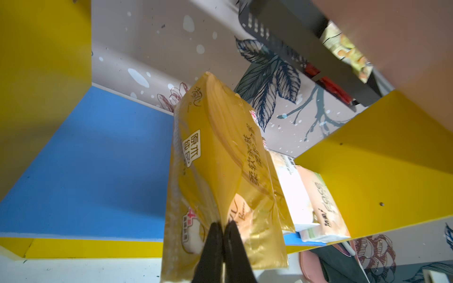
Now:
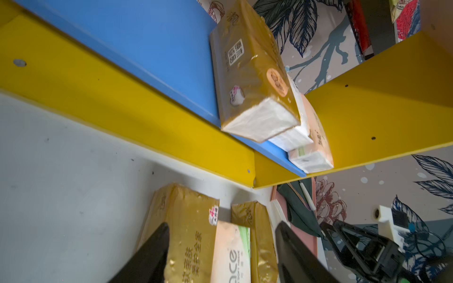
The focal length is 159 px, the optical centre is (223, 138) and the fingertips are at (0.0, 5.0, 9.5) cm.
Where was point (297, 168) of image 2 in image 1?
[313, 242]
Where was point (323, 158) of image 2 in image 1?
[335, 235]
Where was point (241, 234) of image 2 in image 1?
out of view
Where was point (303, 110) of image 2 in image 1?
[302, 191]
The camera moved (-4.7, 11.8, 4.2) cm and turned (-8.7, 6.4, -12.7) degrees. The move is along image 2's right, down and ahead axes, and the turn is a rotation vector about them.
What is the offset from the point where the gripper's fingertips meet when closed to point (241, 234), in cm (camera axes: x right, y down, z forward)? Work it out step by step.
Match in image 1: out of view, so can't triangulate
Depth by eye ~ 27.1 cm
Right of the camera ~ 3.1 cm
Down from the camera ~ 15.3 cm
From the fingertips = (right, down, depth) - fingertips = (3.1, 15.3, 27.1) - (0.0, 5.0, 9.5) = (3.1, 10.3, 17.6) cm
If I closed now, would that point be between the fingertips? no
